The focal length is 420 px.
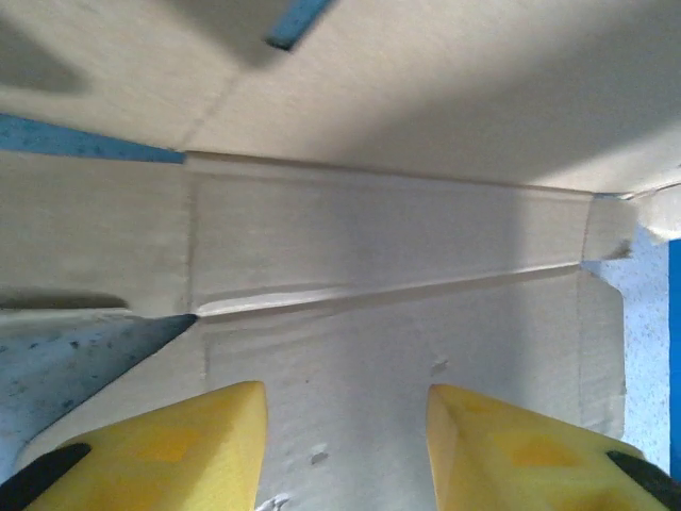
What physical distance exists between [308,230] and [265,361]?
0.049m

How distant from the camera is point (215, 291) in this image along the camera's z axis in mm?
133

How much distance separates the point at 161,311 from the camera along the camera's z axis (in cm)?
12.4

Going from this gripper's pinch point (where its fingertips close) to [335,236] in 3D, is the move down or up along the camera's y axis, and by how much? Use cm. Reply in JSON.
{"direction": "up", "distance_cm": 4.1}

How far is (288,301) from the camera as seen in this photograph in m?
0.149

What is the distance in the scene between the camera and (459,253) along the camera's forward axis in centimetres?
20.5

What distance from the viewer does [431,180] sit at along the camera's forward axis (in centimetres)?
18.7

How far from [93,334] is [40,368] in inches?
0.57

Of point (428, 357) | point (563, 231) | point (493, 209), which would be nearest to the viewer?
point (428, 357)

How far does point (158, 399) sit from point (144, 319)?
0.082 ft

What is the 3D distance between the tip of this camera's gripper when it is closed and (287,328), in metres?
0.060

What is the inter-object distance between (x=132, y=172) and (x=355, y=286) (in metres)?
0.090

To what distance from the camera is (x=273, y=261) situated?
14.5 cm

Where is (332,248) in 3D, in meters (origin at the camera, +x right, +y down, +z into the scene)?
(-0.003, -0.002, 0.159)

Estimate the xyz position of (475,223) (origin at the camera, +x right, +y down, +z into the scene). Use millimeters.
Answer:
(68, -16, 209)

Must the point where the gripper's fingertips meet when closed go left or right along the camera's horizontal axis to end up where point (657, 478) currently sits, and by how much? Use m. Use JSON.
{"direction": "right", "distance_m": 0.042}

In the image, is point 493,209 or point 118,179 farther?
point 493,209

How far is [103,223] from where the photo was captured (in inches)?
4.43

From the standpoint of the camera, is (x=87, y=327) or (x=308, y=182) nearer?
(x=87, y=327)

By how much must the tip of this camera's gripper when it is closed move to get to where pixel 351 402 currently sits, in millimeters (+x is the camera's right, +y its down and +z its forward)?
(3, 26, 75)

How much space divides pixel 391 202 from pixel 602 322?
23.4 centimetres

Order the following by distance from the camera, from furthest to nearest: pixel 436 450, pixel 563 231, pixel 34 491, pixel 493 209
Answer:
pixel 563 231, pixel 493 209, pixel 436 450, pixel 34 491

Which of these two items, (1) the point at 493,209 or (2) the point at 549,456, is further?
(1) the point at 493,209

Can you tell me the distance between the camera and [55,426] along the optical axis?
11.3cm

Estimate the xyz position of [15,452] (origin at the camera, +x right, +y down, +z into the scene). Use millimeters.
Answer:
(-85, 52, 108)

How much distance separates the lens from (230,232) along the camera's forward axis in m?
0.134

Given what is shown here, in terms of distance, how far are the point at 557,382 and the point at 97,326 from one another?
0.886 feet
